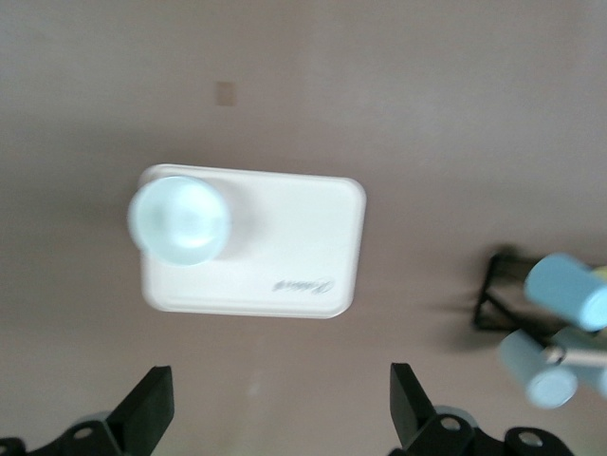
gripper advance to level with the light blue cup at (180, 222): 0.346 m.
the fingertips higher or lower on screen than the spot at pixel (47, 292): Lower.
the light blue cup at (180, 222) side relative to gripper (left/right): Left.
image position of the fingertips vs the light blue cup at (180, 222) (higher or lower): Lower.
